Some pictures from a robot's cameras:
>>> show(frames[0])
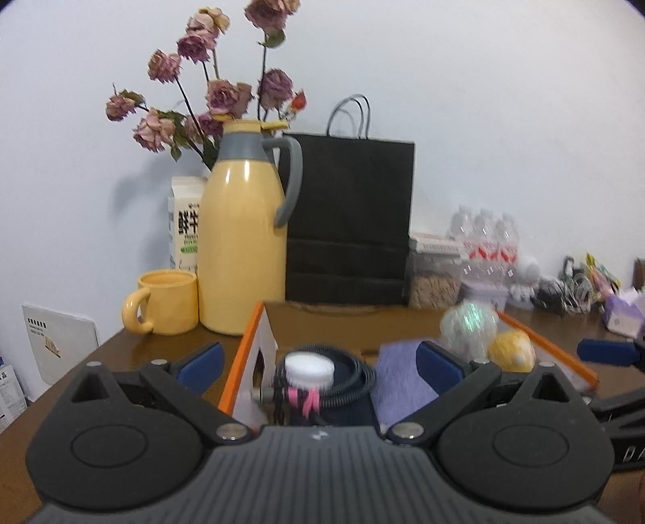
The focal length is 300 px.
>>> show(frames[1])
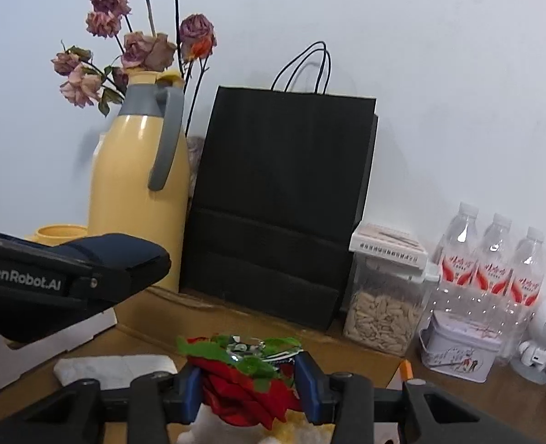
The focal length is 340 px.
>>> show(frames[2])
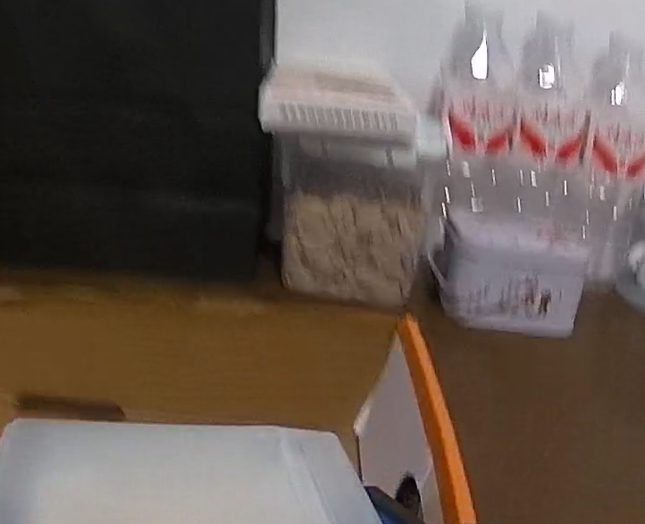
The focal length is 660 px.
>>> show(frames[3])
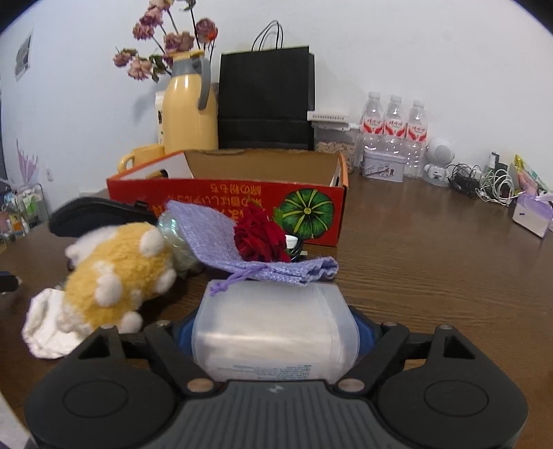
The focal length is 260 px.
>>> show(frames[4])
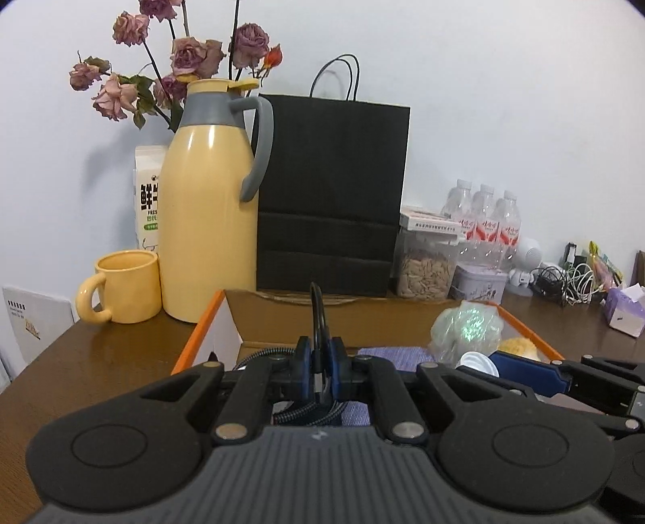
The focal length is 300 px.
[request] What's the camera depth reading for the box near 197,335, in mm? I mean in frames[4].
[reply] 217 millimetres.
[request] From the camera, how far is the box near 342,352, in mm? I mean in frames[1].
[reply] It's roughly 274 millimetres from the lens.
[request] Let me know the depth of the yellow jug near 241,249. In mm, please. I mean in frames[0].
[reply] The depth is 403 millimetres.
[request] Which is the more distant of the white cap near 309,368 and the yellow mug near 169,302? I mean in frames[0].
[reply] The yellow mug, it's more distant.
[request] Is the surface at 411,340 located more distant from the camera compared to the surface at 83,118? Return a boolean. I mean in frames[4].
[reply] False
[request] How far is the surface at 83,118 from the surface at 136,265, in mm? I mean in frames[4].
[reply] I get 483 millimetres.
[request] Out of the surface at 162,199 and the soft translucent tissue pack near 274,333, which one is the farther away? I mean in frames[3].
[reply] The more distant is the surface at 162,199.
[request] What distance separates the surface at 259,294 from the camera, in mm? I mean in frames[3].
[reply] Somewhere near 122 millimetres.
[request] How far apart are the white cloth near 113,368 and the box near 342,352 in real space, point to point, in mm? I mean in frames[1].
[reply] Roughly 207 millimetres.
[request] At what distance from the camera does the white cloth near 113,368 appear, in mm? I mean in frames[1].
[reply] It's roughly 262 millimetres from the lens.
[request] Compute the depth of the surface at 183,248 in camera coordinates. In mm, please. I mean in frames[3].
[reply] Somewhere near 207 millimetres.
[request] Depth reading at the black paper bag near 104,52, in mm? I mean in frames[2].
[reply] 436 millimetres from the camera.
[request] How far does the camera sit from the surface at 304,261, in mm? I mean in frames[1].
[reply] Roughly 466 millimetres from the viewpoint.
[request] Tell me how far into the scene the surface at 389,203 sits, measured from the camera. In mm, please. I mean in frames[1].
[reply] Maybe 534 millimetres.
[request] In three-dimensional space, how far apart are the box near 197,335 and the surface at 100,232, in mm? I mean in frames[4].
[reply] About 583 millimetres apart.
